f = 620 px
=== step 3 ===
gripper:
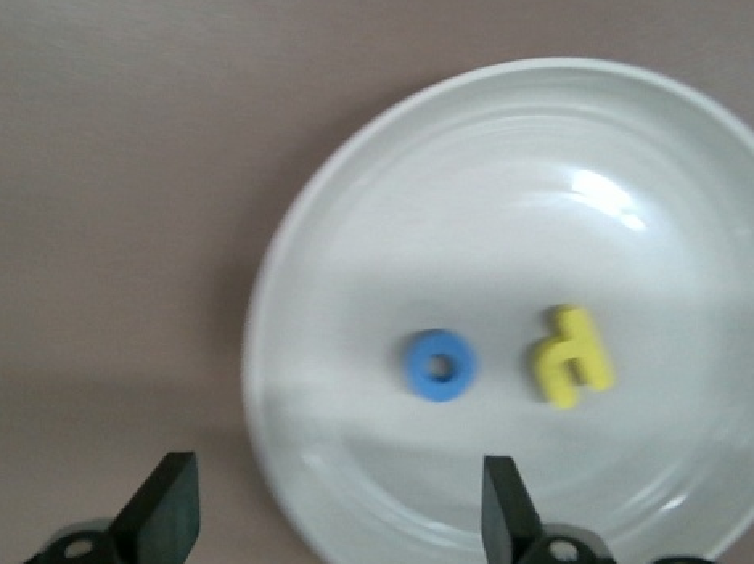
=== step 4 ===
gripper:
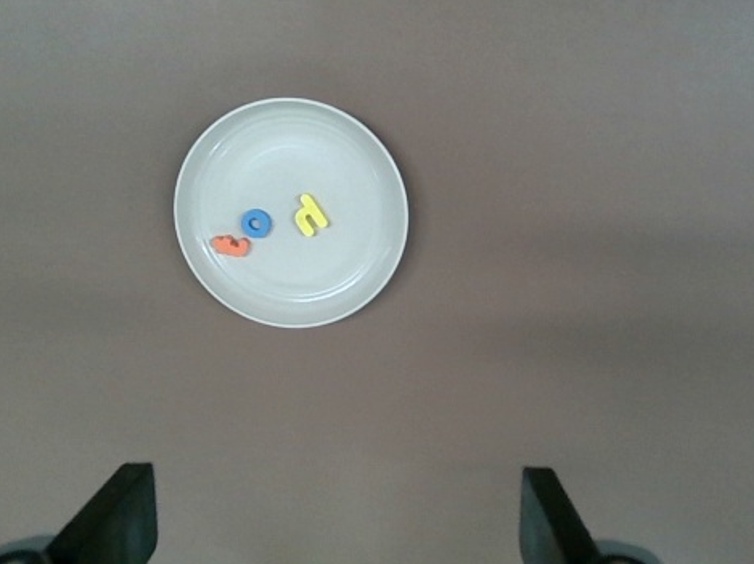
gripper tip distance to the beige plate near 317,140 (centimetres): 40
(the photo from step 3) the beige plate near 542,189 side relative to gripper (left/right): right
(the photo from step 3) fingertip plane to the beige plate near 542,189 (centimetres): 6
